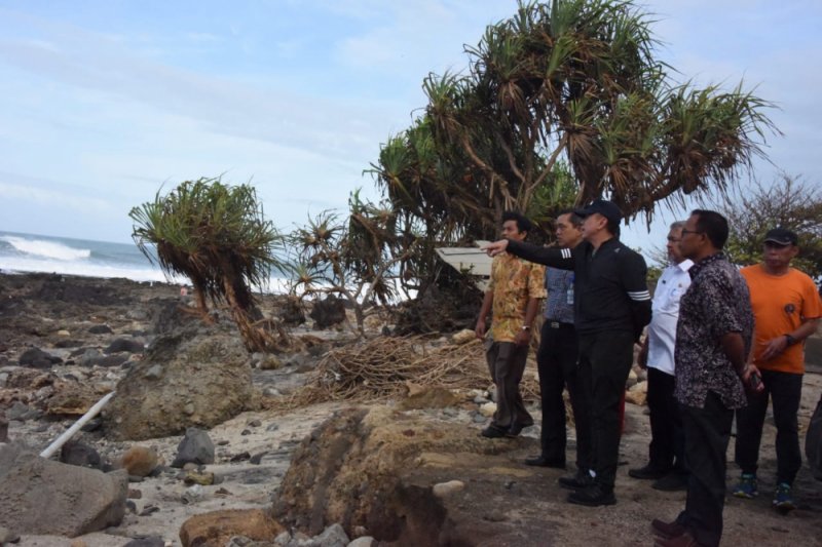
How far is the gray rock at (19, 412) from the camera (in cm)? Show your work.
Opposite edges: (5, 411), (36, 411)
Physical span ~ 32.9 cm
Span in pixels = 36 - 5 = 31 px
Focal length ~ 880 px
Depth = focal length * physical span / span in pixels = 880 * 32.9 / 31 = 933.9 cm
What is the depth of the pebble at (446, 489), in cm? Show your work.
Opposite edges: (432, 491), (464, 485)
Physical span ~ 17.7 cm
Span in pixels = sqrt((464 - 432)**2 + (491 - 485)**2) = 33 px
Depth = focal length * physical span / span in pixels = 880 * 17.7 / 33 = 472.0 cm
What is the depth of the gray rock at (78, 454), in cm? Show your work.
Opposite edges: (60, 451), (101, 458)
Physical span ~ 31.9 cm
Span in pixels = sqrt((101 - 60)**2 + (458 - 451)**2) = 42 px
Depth = focal length * physical span / span in pixels = 880 * 31.9 / 42 = 668.4 cm
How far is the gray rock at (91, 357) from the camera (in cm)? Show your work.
Opposite edges: (77, 357), (102, 357)
Physical span ~ 39.9 cm
Span in pixels = 102 - 77 = 25 px
Depth = focal length * physical span / span in pixels = 880 * 39.9 / 25 = 1404.5 cm
